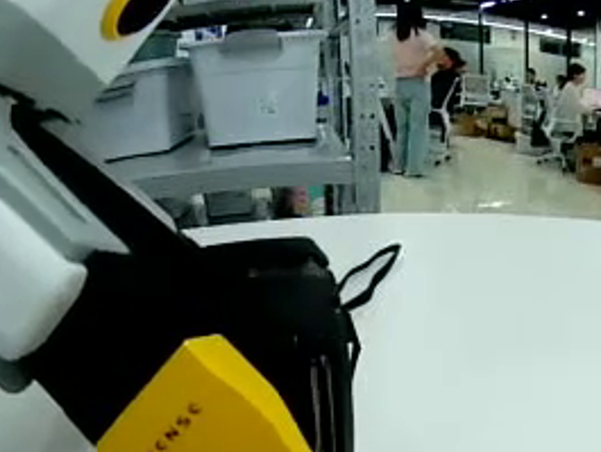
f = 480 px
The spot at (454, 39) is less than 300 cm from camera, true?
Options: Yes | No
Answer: No
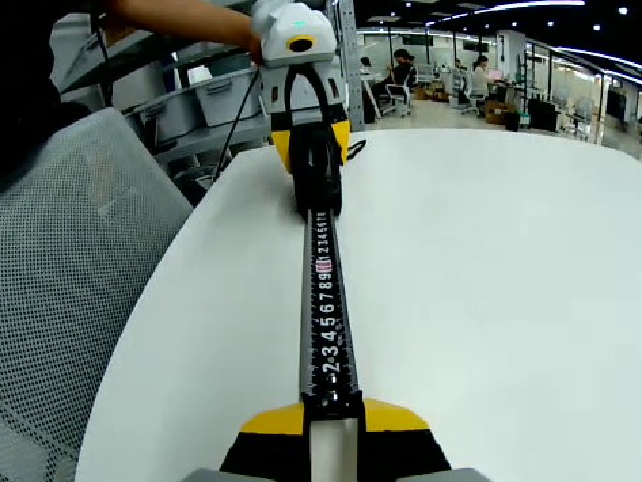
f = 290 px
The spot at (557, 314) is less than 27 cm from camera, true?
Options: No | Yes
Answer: Yes
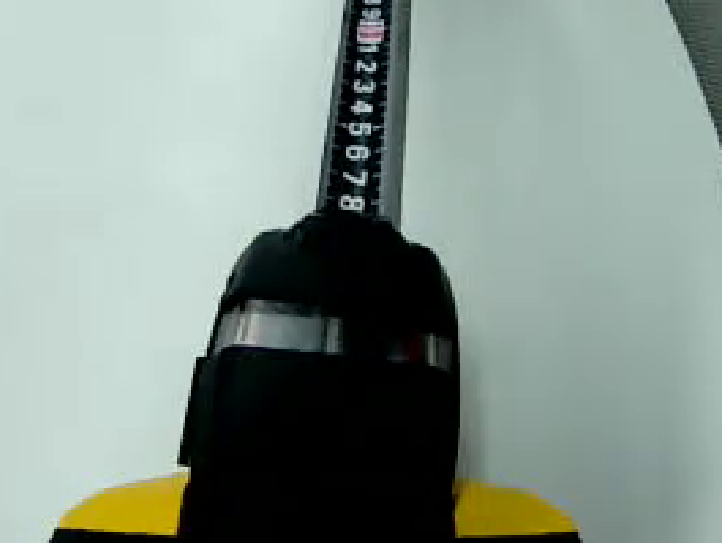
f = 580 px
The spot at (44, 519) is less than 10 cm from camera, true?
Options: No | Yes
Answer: No
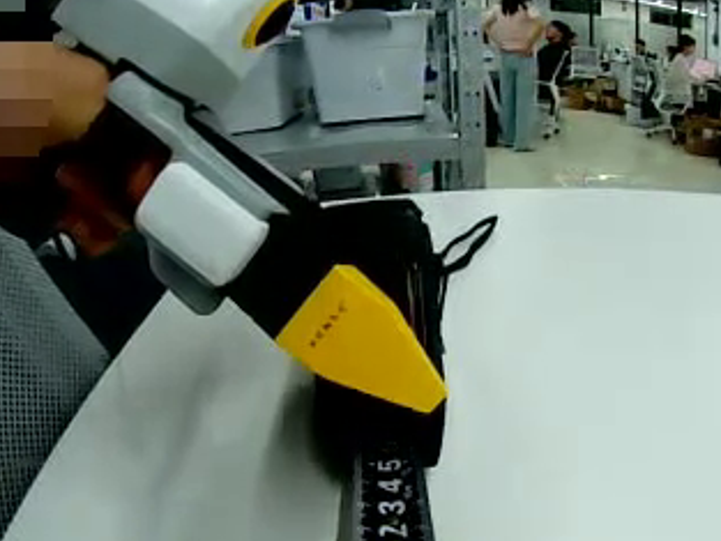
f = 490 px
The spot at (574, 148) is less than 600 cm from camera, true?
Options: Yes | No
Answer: Yes
